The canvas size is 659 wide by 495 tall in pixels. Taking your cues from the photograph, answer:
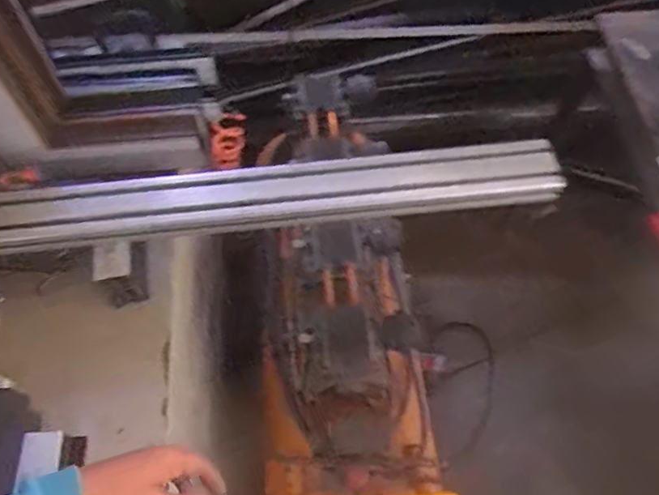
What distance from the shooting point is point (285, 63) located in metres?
1.466

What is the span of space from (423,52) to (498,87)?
0.777 ft

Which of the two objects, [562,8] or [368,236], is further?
[562,8]

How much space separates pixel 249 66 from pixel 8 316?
3.022 ft

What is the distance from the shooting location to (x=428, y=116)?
5.003ft

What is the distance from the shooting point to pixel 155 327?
2.618 ft

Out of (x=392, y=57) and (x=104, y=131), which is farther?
(x=392, y=57)

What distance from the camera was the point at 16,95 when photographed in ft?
2.539

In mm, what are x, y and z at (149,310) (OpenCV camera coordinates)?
(-268, 94, 807)

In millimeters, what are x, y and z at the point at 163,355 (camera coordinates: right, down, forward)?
(-239, 155, 787)

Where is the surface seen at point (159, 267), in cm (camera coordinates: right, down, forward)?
(-24.6, 2.9, 78.2)

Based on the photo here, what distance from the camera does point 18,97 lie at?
778 millimetres

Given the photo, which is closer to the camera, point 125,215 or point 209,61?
point 125,215

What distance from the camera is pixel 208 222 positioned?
28.99 inches

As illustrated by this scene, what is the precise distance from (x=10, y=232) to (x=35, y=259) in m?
0.094

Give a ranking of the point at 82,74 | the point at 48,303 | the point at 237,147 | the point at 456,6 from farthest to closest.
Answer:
the point at 456,6
the point at 237,147
the point at 82,74
the point at 48,303

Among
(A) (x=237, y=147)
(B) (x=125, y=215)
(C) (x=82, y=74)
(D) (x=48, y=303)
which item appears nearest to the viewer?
(B) (x=125, y=215)

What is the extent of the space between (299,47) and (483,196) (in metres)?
0.869

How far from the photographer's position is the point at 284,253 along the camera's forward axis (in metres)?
0.980

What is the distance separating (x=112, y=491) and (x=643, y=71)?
1108 mm

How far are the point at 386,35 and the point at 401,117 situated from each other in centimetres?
21.8

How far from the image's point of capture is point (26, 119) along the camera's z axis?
78.1 centimetres

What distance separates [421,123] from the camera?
5.005 ft
